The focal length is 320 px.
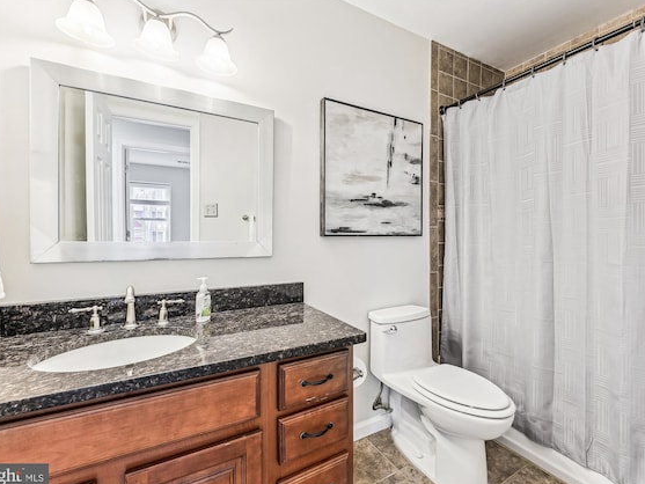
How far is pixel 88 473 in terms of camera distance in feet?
2.49

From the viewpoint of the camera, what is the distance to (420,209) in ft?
6.50

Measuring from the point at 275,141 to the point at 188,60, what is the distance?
478 mm

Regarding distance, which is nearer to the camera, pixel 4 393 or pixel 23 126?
pixel 4 393

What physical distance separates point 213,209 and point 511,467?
1.96 m

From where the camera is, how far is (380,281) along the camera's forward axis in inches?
73.8

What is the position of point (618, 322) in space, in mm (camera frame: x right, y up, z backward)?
(1257, -340, -1275)

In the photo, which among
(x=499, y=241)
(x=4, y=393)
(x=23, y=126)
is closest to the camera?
(x=4, y=393)

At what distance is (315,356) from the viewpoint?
1.02 metres

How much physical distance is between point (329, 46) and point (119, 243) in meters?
1.40

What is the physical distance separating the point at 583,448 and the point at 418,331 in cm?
88

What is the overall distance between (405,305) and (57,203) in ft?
5.74

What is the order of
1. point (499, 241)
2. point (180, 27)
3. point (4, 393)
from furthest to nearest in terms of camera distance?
point (499, 241), point (180, 27), point (4, 393)

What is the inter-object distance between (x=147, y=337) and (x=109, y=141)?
0.77 meters

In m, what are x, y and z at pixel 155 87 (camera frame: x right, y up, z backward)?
(-0.66, 0.62, -1.31)

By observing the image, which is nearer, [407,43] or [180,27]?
[180,27]

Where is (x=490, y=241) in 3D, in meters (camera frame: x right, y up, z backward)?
(1.01, 0.00, -1.85)

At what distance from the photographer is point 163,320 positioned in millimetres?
1263

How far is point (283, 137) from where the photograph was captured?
158cm

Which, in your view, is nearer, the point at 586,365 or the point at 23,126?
the point at 23,126

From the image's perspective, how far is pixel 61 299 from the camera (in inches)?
47.4

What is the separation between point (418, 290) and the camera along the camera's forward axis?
2.02 metres

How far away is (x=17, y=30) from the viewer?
1157mm
